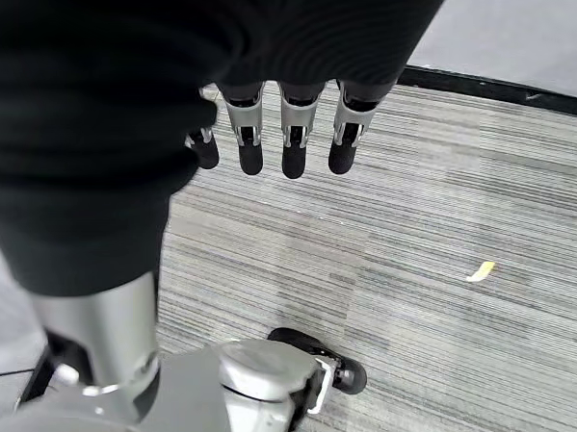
### how far away is the spot at pixel [503, 192] from the camera in this shot
A rough figure will do. Write numbers in words.
Sixty-four centimetres.

### Camera distance of the spot at pixel [169, 318]? A rough figure will do. Write numbers in words.
Sixty-four centimetres.

### Where along the depth axis is the spot at pixel [110, 384], counting from the camera? A rough figure will do. Write numbers in words.
Seven centimetres.

